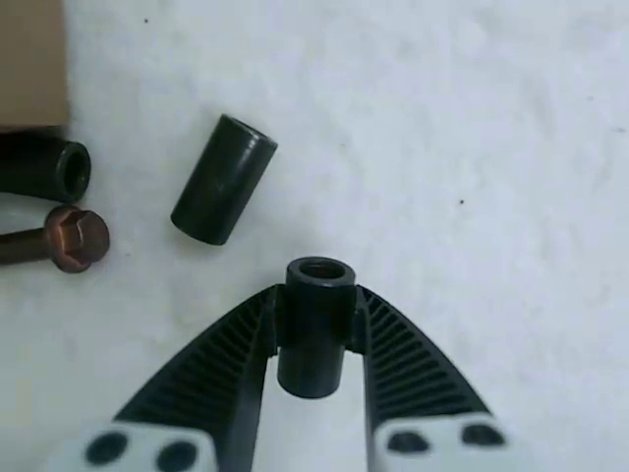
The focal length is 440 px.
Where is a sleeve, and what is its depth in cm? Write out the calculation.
Pixel: (313, 348)
Edges: (303, 397), (326, 257)
Span in the image = sqrt((326 - 303)^2 + (397 - 257)^2) = 142 px
True span: about 4.0 cm
Distance = focal length * true span / span in the image = 440 * 4.0 / 142 = 12.4 cm
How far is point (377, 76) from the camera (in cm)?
13.2
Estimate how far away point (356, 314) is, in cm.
12.0
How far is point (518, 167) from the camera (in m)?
0.138
